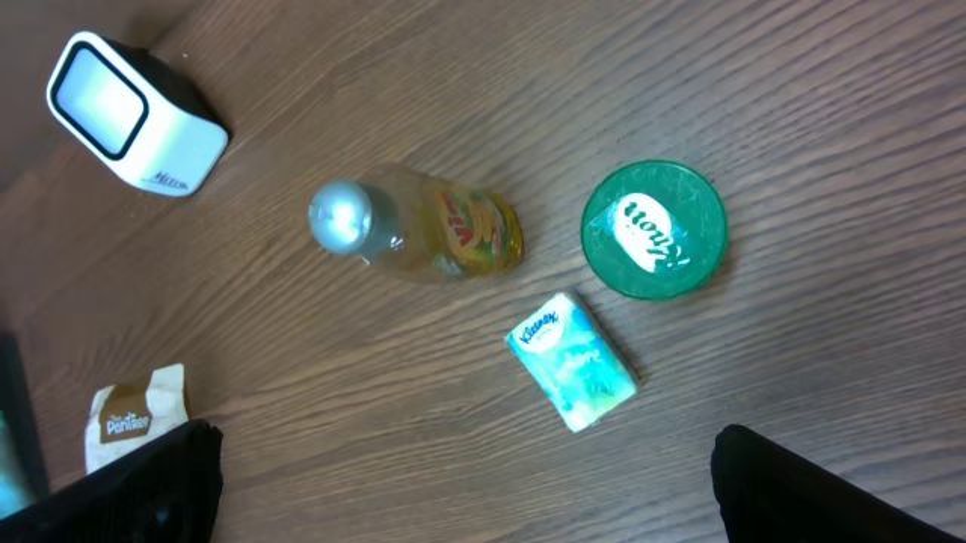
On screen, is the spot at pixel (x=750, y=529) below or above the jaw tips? The spot at pixel (x=750, y=529) appears below the jaw tips in the picture.
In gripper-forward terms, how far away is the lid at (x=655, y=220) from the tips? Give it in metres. Still 0.139 metres.
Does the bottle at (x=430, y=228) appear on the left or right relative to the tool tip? Easy: left.
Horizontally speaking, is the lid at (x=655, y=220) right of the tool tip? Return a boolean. True
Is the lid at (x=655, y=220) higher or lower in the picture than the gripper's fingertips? The lid at (x=655, y=220) is higher in the picture.
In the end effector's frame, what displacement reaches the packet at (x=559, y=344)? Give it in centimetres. The gripper should go 4.7 centimetres to the right, 9.4 centimetres down and 18.1 centimetres forward.
